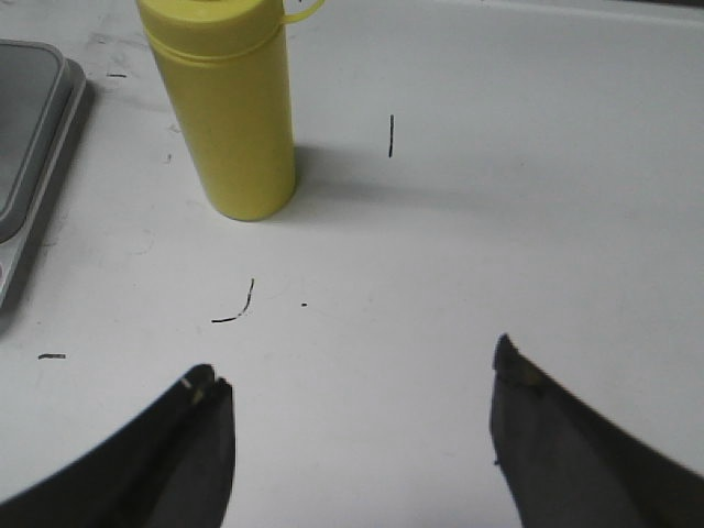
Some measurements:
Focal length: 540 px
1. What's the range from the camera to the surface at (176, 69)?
24.0 cm.
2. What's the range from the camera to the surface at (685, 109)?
42.4 cm.
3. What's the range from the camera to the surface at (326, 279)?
34.5 cm.
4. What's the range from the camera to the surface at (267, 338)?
32.6 cm.
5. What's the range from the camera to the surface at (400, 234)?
36.3 cm.
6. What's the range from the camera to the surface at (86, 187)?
36.4 cm.
